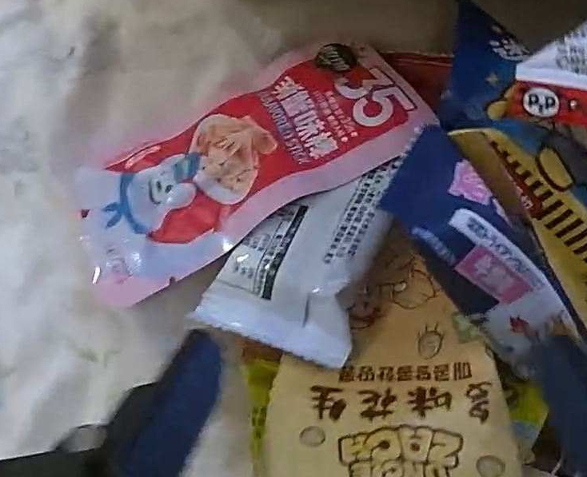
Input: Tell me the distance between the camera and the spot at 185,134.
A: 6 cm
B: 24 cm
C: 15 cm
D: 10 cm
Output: C: 15 cm
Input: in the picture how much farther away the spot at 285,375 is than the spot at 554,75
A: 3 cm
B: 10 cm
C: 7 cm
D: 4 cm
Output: A: 3 cm
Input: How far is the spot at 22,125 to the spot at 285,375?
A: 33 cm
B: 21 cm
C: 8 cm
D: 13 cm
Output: D: 13 cm
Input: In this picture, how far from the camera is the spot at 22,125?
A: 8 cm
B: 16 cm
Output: B: 16 cm
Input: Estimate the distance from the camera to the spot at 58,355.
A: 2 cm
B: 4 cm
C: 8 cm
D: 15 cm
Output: D: 15 cm
